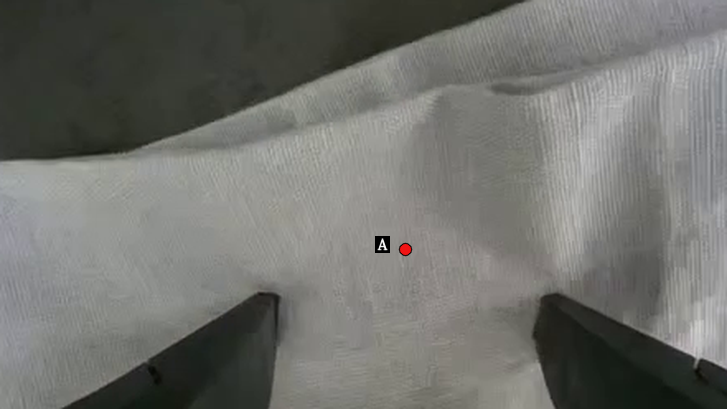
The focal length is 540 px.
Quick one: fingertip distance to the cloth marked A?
1.5 centimeters.
